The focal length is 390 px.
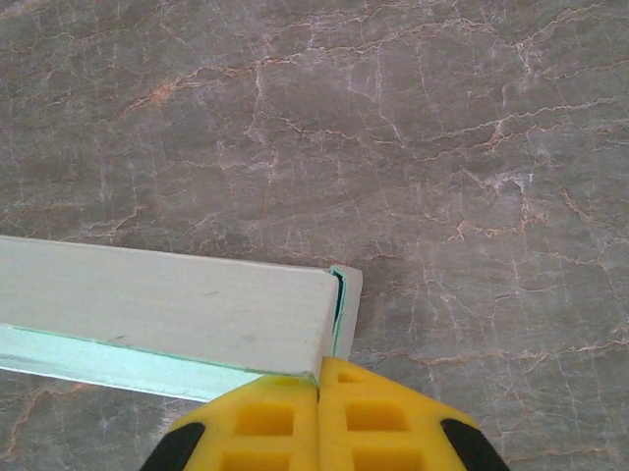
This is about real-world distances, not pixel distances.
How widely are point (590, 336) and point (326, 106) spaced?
182 millimetres

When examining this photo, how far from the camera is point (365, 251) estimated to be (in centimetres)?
20.9

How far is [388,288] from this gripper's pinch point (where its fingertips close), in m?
0.118

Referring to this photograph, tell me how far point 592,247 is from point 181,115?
238 millimetres

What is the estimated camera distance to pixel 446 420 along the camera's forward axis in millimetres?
64

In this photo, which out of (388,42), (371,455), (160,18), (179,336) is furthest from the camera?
(160,18)

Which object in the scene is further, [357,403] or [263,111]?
[263,111]

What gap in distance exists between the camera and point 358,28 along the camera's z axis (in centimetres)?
21.9

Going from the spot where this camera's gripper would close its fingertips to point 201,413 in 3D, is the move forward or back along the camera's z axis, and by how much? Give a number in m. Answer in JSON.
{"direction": "back", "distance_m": 0.026}

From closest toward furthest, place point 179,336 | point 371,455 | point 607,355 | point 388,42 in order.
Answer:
point 371,455 < point 179,336 < point 607,355 < point 388,42

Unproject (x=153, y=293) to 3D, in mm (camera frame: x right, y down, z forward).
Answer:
(-42, 16, 97)

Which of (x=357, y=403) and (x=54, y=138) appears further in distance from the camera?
(x=54, y=138)

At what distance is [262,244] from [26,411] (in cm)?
17.8

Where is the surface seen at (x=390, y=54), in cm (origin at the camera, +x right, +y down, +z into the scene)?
(4.1, -10.0, 21.5)

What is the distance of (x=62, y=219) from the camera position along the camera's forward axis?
0.778 feet

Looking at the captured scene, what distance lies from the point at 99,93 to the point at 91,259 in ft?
0.586

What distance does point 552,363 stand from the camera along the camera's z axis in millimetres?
191

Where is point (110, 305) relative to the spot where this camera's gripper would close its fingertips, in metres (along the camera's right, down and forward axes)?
(-0.052, -0.017, 0.002)

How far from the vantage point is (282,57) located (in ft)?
0.736

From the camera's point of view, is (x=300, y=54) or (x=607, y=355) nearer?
(x=607, y=355)

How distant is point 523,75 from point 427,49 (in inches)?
2.09

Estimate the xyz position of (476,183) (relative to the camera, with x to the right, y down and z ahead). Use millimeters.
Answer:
(84, -26, 203)

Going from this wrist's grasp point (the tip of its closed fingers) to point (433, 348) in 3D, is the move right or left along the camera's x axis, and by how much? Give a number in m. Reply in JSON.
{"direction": "right", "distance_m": 0.060}

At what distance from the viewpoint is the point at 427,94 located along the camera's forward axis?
21.0 centimetres

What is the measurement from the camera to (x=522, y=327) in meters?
0.194

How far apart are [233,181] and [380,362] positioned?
130mm

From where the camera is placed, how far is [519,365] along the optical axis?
193 mm
